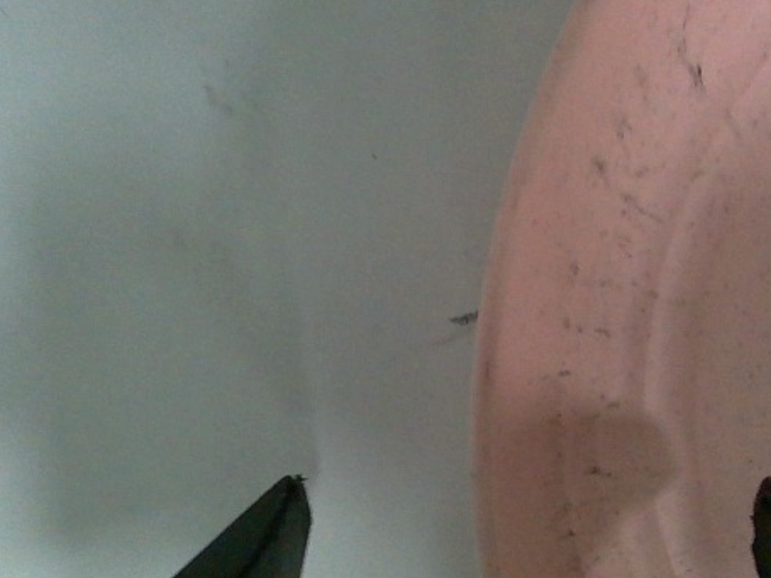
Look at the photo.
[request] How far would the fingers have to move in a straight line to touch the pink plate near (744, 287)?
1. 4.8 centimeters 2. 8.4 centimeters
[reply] 1
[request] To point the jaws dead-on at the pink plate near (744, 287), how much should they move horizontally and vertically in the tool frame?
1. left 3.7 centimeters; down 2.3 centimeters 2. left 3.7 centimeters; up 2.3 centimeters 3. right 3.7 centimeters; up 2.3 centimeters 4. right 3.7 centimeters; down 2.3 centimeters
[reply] 3
